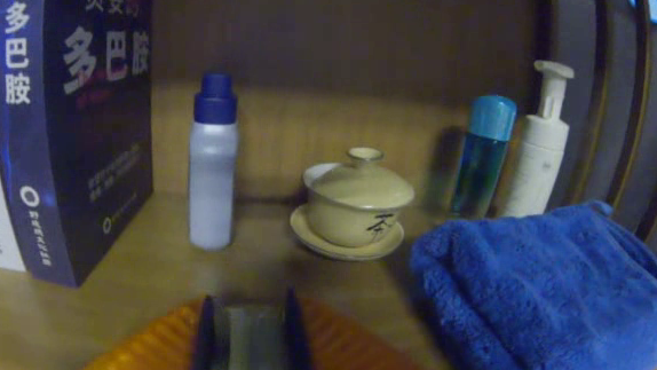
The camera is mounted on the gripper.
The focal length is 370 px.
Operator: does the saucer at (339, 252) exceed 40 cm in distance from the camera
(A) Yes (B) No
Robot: B
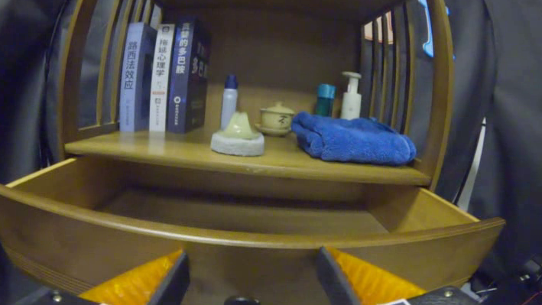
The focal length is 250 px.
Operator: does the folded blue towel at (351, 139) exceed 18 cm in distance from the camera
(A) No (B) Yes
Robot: B
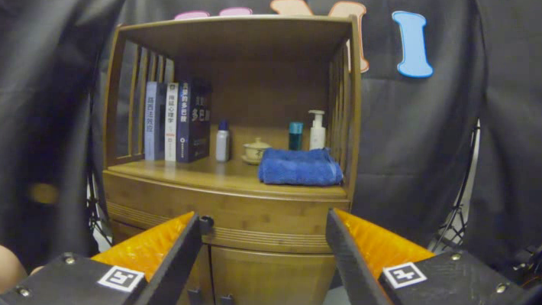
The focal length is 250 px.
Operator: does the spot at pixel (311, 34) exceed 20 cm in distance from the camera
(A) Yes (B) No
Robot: A
